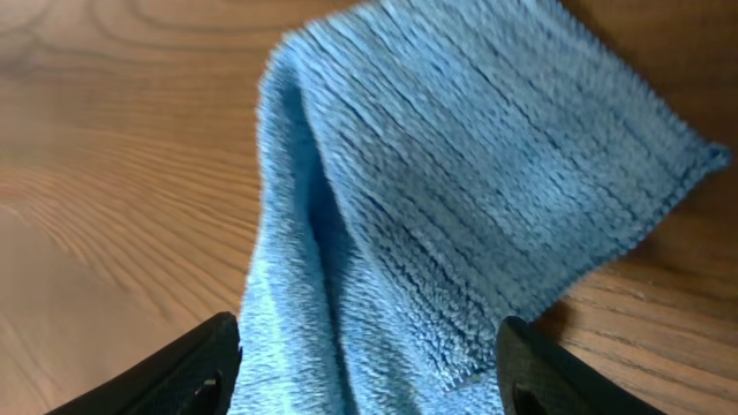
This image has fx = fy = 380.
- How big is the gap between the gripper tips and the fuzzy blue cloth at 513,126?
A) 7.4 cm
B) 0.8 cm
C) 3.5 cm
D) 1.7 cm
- A) 7.4 cm
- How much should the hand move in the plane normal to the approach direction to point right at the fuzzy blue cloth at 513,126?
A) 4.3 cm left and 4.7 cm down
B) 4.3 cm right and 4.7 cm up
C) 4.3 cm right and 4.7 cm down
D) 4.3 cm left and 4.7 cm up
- B) 4.3 cm right and 4.7 cm up
